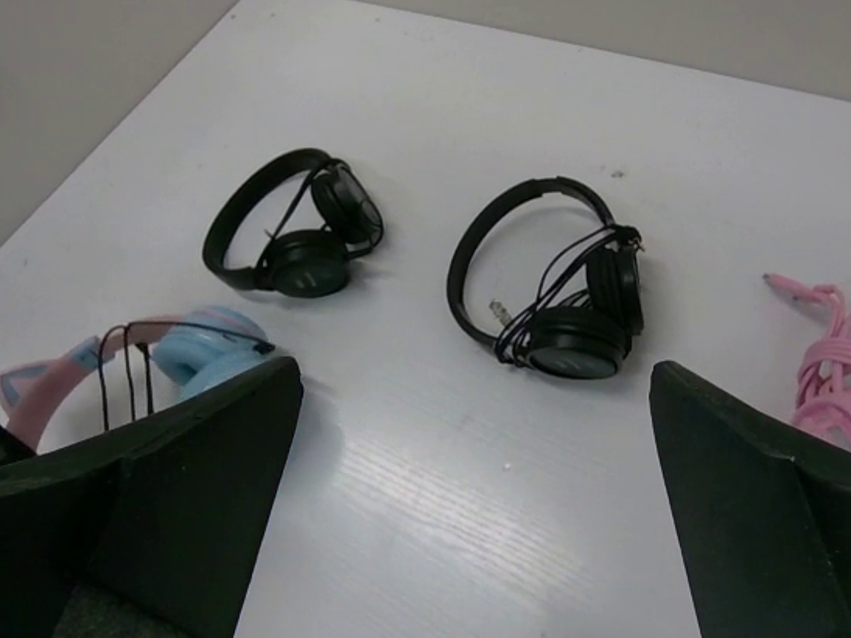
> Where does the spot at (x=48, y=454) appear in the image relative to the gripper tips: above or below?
below
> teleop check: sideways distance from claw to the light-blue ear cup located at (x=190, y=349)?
0.220 meters left
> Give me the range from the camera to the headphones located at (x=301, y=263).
around 0.489 meters
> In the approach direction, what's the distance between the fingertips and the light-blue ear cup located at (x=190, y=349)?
around 0.173 meters
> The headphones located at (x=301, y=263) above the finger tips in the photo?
yes
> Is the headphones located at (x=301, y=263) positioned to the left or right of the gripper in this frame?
left
